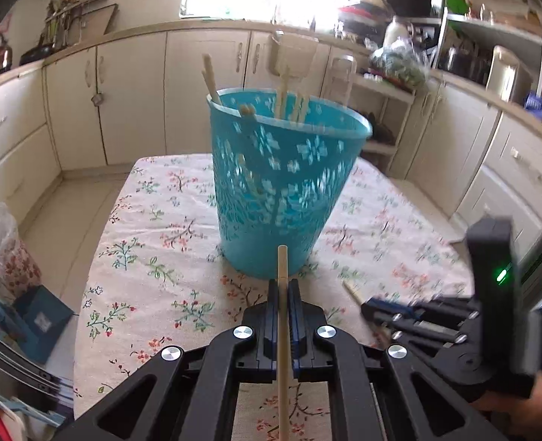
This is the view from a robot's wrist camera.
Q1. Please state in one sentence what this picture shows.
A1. The picture shows a kitchen scene in which a teal container with cut-out holes stands on a floral-patterned surface, with thin wooden sticks nearby and dark gripper fingers in the foreground.

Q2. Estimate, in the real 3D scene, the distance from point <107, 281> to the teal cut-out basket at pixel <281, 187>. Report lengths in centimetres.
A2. 19.6

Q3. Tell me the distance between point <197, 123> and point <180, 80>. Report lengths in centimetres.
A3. 23.7

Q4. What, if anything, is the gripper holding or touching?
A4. The gripper at the bottom is holding a thin wooden stick between its black fingers.

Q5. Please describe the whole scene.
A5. A teal container with small holes and wooden utensils or sticks inside it stands on a white surface with a floral pattern. Black gripper fingers reach in from the bottom of the view near an upright wooden stick, and another black device is at the right. Cream-coloured cabinets and a cluttered counter line the background.

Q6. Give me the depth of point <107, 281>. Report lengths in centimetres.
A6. 18.6

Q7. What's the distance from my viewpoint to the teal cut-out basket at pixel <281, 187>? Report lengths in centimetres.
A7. 14.8

